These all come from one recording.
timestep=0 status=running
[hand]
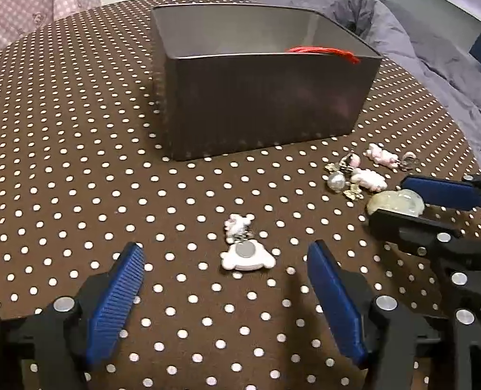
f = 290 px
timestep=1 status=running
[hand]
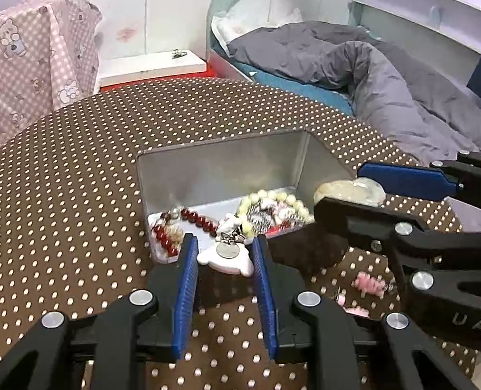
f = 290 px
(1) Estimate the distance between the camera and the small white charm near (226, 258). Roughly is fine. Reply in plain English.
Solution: It's about 120 mm away.
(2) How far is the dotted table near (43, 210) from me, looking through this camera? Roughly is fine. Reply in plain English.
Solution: About 224 mm.
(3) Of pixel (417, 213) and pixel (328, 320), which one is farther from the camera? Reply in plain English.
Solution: Farther: pixel (417, 213)
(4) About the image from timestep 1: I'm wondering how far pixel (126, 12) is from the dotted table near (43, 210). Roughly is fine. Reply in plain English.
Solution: Best guess: 1472 mm.
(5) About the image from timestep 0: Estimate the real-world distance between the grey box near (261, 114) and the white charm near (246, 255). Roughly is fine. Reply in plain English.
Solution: Looks like 80 mm.
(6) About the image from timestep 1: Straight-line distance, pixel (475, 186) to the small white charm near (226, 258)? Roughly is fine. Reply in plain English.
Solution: About 131 mm, straight-line.
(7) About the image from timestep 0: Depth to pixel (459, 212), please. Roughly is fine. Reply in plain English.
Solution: Looks like 176 mm.
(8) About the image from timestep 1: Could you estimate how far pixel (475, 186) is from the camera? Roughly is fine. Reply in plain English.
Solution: 118 mm.
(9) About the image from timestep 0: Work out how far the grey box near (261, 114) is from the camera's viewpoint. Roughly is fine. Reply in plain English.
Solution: Approximately 164 mm.
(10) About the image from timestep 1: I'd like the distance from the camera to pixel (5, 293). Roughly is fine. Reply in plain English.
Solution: Close to 160 mm.
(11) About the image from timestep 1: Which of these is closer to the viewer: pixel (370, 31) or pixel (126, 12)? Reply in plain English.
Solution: Should be pixel (126, 12).
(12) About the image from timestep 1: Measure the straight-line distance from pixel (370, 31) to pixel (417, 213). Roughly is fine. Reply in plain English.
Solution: ~2058 mm
